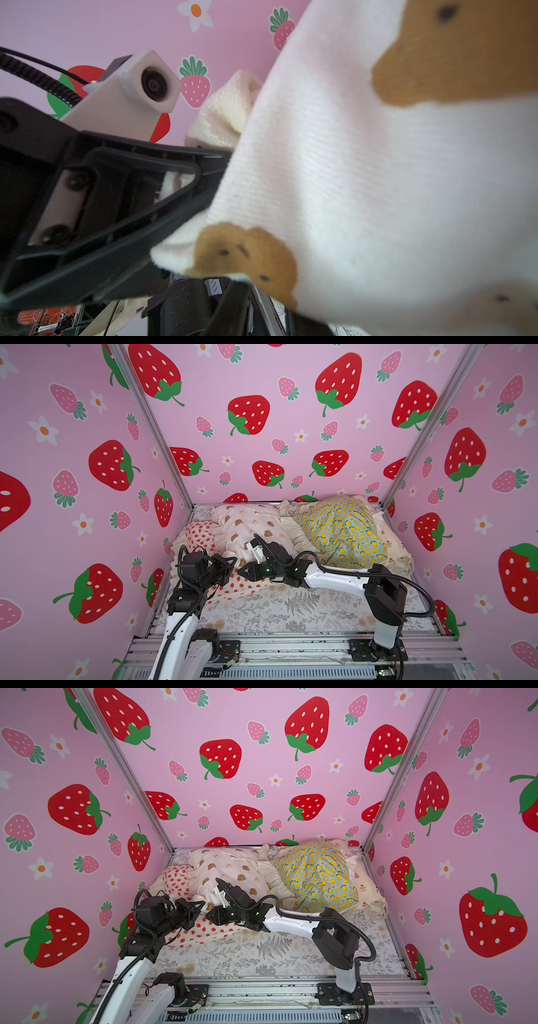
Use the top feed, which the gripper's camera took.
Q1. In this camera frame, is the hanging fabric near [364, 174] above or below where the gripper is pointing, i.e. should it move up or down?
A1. Go up.

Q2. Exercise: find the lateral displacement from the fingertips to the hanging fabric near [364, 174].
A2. Just about 1.0 inches to the right.

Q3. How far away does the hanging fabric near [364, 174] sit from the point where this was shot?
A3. 2.0 inches, roughly.

